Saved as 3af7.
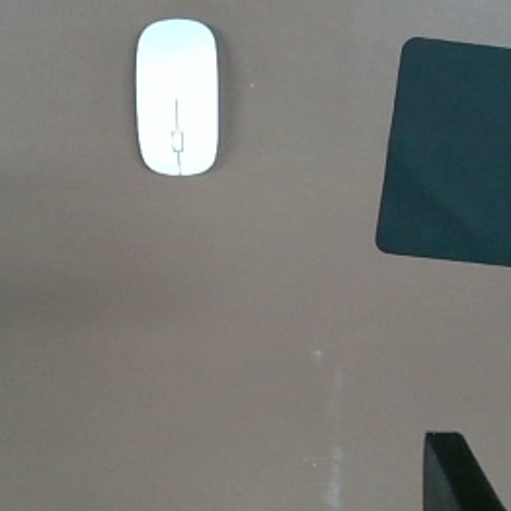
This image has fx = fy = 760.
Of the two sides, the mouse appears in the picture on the left.
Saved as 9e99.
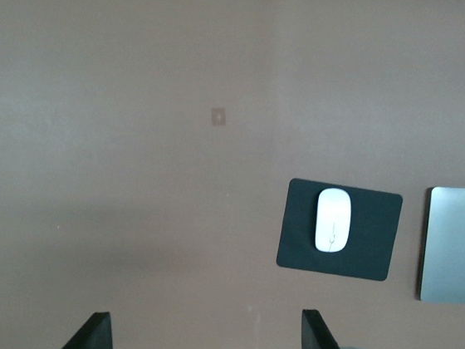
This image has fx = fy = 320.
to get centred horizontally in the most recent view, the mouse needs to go left.
